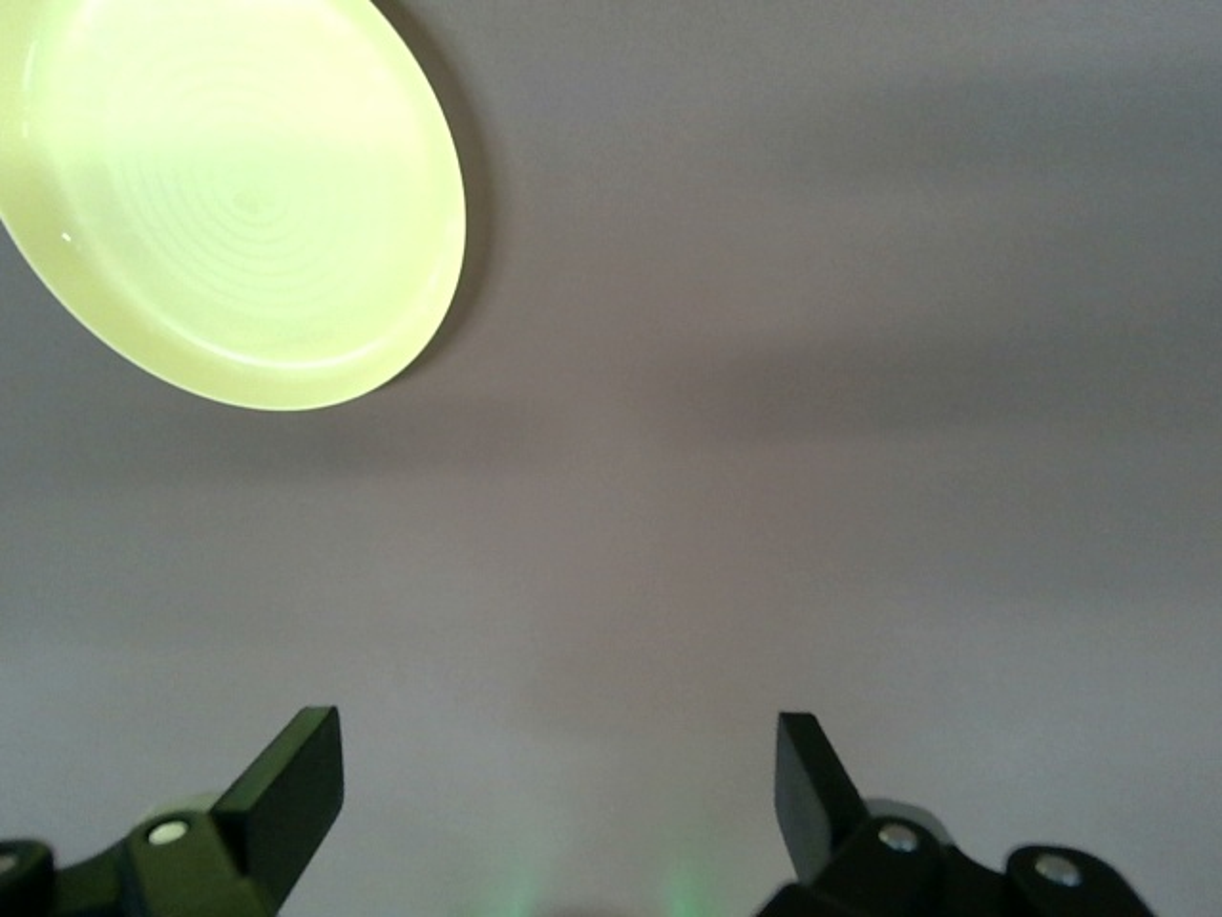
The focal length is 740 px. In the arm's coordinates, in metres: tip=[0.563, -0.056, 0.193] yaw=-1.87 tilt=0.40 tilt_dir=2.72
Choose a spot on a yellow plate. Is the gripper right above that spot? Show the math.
Yellow plate: pixel (231, 180)
Where the gripper would land: (607, 386)
Offset right in the image: about -0.145 m
Offset up in the image: about 0.089 m
Image right, in the arm's axes = (cos(yaw), sin(yaw)) = (cos(-1.87), sin(-1.87)) = (-0.295, -0.956)
Image up, in the arm's axes = (-sin(yaw), cos(yaw)) = (0.956, -0.295)
Move = offset right * image right + offset up * image up = -0.145 * (-0.295, -0.956) + 0.089 * (0.956, -0.295) = (0.128, 0.112) m
Goal = tip + move = (0.563, -0.056) + (0.128, 0.112) = (0.691, 0.056) m
Distance to move = sqrt(0.128^2 + 0.112^2) = 0.170 m
Lined up (within 0.02 m)? 0.170 >= 0.02, so no
